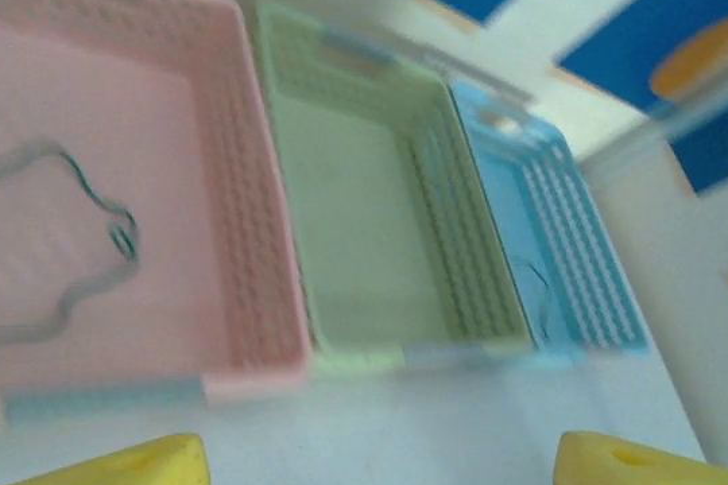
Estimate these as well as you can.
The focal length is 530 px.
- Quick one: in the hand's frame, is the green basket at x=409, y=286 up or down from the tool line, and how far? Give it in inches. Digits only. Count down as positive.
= 6.3
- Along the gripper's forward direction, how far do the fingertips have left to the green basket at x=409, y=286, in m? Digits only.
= 0.362
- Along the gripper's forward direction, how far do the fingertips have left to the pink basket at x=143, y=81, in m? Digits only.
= 0.353
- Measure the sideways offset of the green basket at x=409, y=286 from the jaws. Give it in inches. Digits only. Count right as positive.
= 1.1
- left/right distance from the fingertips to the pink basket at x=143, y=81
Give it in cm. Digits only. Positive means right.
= -18.0
